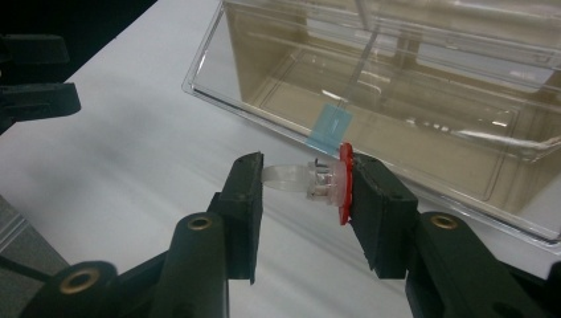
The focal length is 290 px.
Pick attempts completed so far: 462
Question: The point at <388, 252> closer than the point at <553, 137>?
Answer: yes

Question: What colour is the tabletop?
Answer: White or pale grey

Question: How far is the point at <151, 117> from me, looking through this camera? Use a full sentence.
Answer: The distance between the lens and the point at <151, 117> is 0.351 m.

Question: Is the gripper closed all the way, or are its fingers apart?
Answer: The gripper is partly open, with its fingers apart around a small object.

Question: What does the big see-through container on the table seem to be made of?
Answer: Clear plastic

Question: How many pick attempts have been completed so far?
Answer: 462 pick attempts

Question: What's the camera depth reading for the red disc at <347, 186>? Use a full sentence.
Answer: The red disc at <347, 186> is at a depth of 0.094 m.

